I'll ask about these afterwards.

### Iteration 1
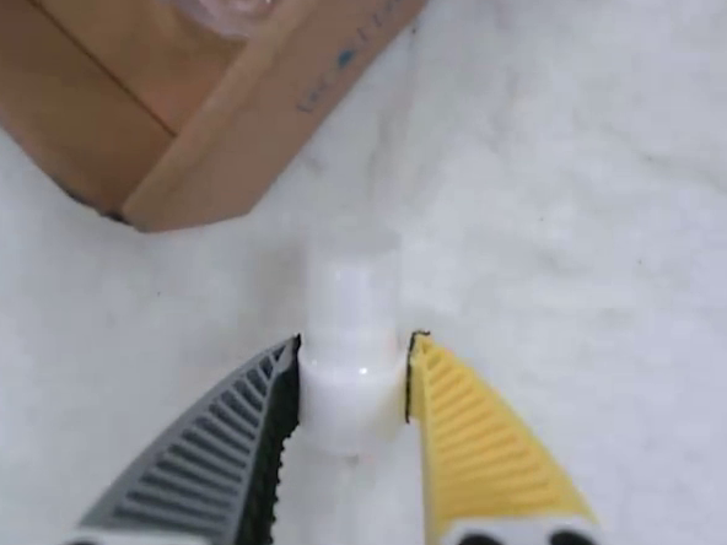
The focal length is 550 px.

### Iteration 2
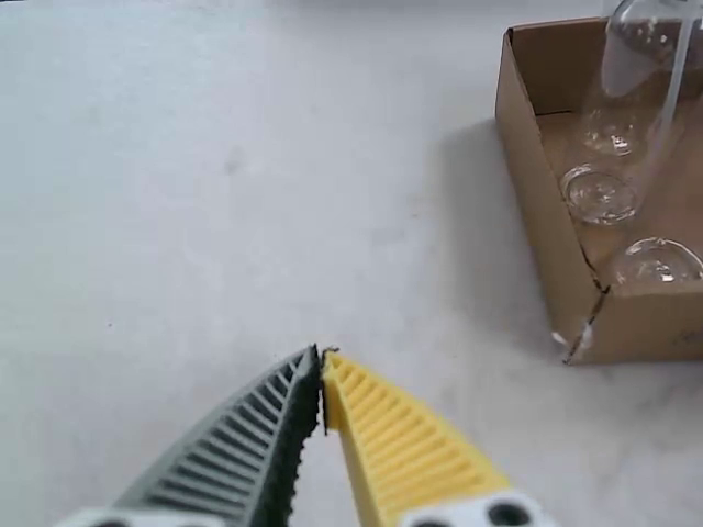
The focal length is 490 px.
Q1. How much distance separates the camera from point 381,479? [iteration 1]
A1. 6.1 in

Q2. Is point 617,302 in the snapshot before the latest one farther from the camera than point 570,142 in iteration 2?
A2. no

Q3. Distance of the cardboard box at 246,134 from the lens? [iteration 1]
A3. 4.1 in

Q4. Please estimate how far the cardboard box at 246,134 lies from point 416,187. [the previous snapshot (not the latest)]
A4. 2.1 in

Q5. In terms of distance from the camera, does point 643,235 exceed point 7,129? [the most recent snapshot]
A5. no

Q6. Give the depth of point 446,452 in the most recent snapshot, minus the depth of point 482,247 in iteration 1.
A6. -1.9 in

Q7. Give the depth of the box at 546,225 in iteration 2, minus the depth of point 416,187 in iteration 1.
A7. 2.2 in

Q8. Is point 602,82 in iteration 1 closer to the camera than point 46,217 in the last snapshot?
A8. yes

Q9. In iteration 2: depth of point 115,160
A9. 11.7 in

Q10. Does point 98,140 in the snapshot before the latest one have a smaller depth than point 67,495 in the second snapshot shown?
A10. yes

